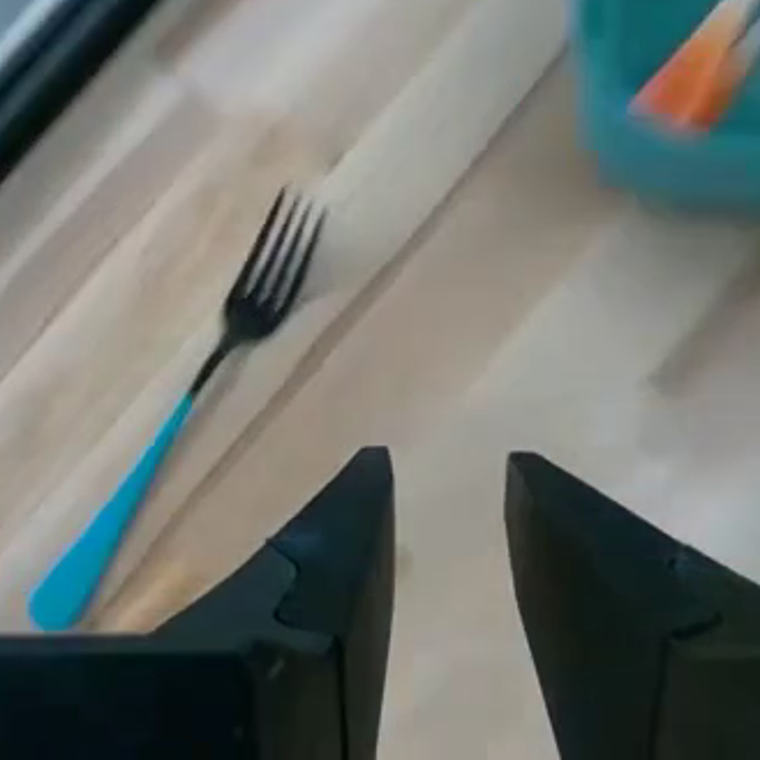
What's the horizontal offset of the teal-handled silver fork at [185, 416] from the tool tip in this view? Left: 8.1 cm.
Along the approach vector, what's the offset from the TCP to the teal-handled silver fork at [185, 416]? 14.6 cm.
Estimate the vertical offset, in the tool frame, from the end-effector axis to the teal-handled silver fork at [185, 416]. Down: 5.7 cm.
